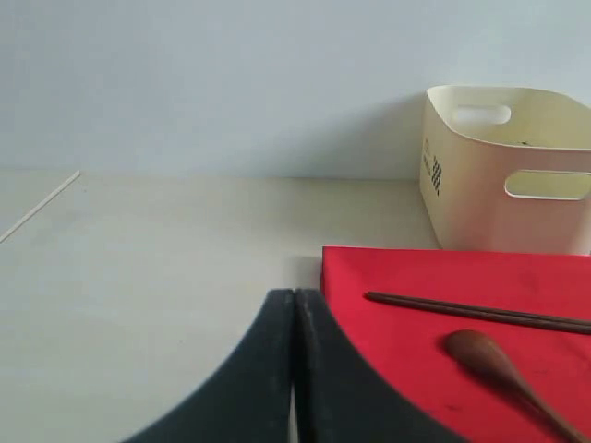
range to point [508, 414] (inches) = 12.4
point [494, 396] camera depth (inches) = 13.0
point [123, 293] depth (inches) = 17.7
